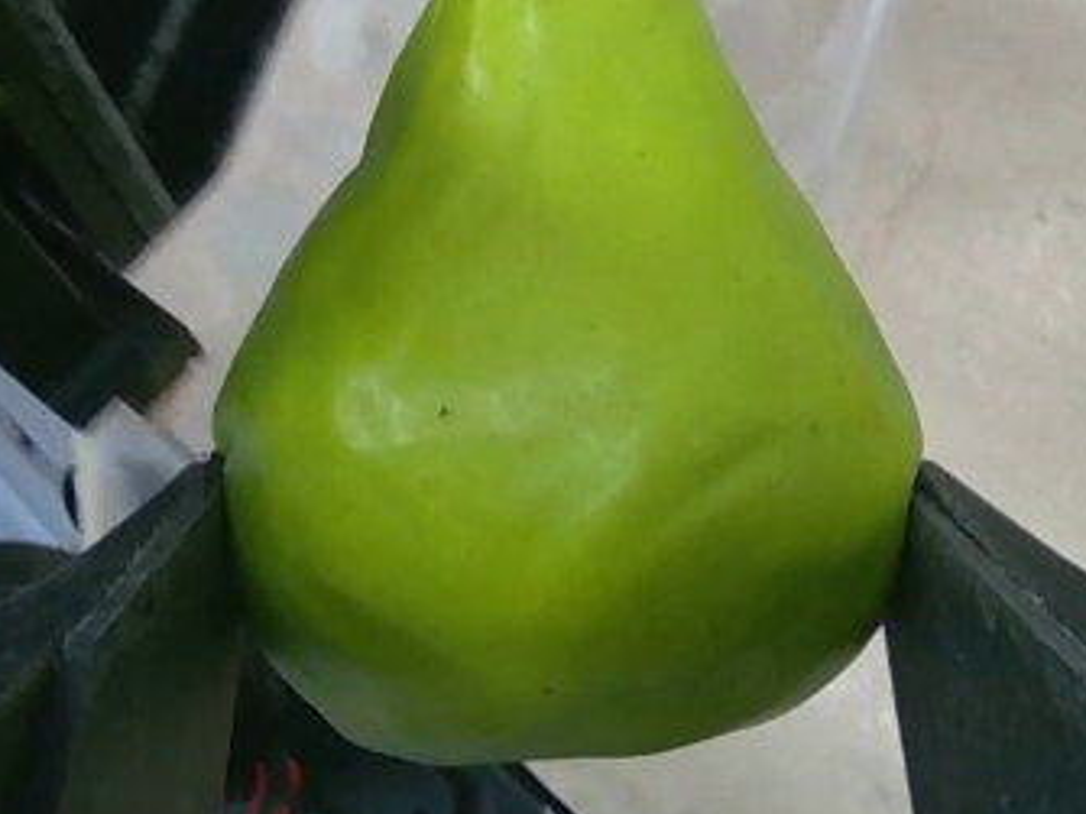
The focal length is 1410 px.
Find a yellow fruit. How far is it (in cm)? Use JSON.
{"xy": [568, 416], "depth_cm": 11.6}
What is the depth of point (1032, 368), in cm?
34.8
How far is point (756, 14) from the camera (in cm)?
40.9
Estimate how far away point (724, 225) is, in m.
0.127
